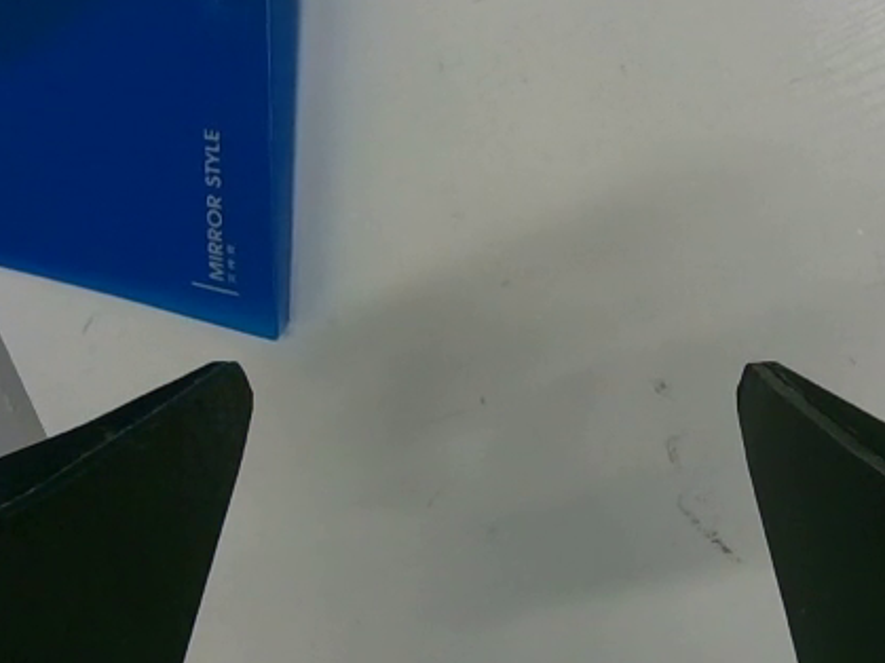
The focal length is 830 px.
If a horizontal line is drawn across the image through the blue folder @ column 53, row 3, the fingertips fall below it.
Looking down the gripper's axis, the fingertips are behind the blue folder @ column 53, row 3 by 18.7 cm.
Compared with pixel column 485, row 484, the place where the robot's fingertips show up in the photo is higher.
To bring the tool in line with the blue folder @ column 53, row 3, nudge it left.
